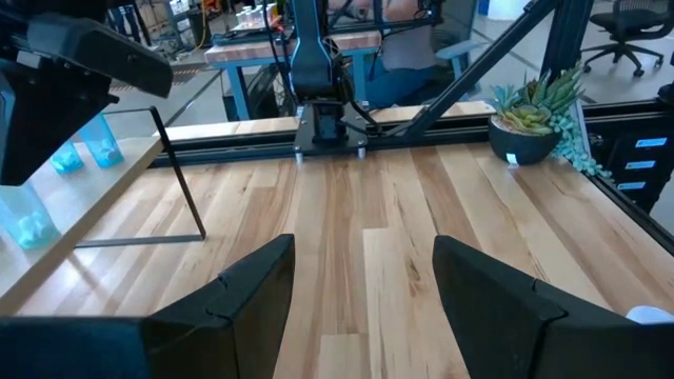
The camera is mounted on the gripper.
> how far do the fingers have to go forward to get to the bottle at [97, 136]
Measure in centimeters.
approx. 21 centimeters
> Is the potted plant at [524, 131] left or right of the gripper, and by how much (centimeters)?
24 centimeters right
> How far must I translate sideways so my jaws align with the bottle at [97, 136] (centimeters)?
23 centimeters left
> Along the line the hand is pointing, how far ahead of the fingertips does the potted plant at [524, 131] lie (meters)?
approx. 0.37 meters
